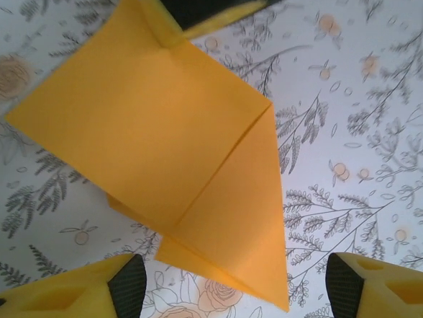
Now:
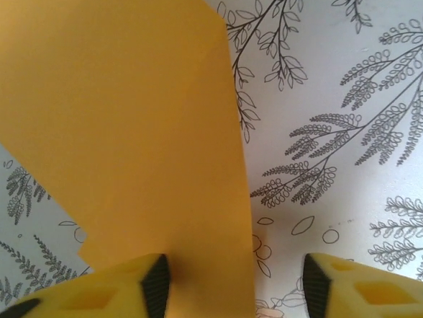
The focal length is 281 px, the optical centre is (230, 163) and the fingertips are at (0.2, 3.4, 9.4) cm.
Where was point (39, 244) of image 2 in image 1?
[34, 253]
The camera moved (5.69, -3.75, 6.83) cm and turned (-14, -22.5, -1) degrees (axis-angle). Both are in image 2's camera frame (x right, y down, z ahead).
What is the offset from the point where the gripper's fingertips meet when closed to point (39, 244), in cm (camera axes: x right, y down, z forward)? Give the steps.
In image 1: (34, 253)
Lens distortion: small
Without the rotation = (34, 253) rotated by (14, 22.5, 1) degrees = (172, 171)
Parallax in x = 172 − 39 = 133 px
Pixels from centre = 172 − 230 = -58 px
Depth = (focal length × move right − pixels from centre × move ahead) / parallax = (281 × 5.69 − (-58) × 6.83) / 133 = (1598.89 − (-396.14)) / 133 = 1995.03 / 133 = 15.0 cm
Right of the camera = (x − centre x) × depth / focal length = (39 − 230) × 15.0 / 281 = -10.2 cm
Down from the camera = (y − centre y) × depth / focal length = (244 − 163) × 15.0 / 281 = 4.3 cm
Offset = (right, down, depth) − fingertips = (-10.2, 4.3, 15.0) − (0.2, 3.4, 9.4) = (-10.4, 0.9, 5.6) cm
If I closed now, would that point be between the fingertips? no
